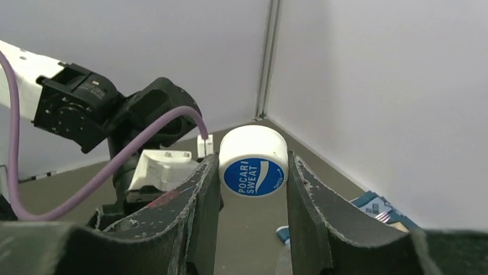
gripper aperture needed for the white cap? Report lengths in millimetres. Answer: 26 mm
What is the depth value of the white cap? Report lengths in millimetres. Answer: 124 mm
